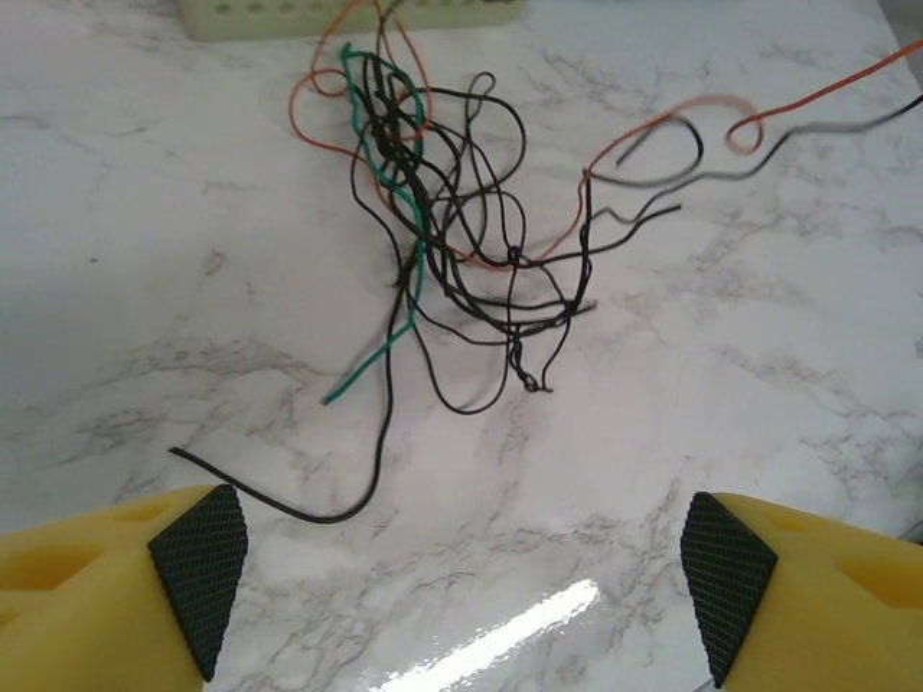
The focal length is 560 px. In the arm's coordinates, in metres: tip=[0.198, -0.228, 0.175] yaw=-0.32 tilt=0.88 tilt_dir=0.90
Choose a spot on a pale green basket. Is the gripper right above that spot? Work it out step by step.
Pale green basket: at (212, 20)
Going straight down, the gripper lands at: (321, 518)
Offset right in the picture ≈ -0.073 m
Offset up in the picture ≈ 0.222 m
Picture right, in the arm's axes = (cos(yaw), sin(yaw)) = (cos(-0.32), sin(-0.32)) = (0.949, -0.315)
Picture up, in the arm's axes = (-sin(yaw), cos(yaw)) = (0.315, 0.949)
Move = offset right * picture right + offset up * picture up = -0.073 * (0.949, -0.315) + 0.222 * (0.315, 0.949) = (0.001, 0.234) m
Goal = tip + move = (0.198, -0.228) + (0.001, 0.234) = (0.199, 0.006) m
Length of the move = sqrt(0.001^2 + 0.234^2) = 0.234 m
Lined up (within 0.02 m)? 0.234 >= 0.02, so no
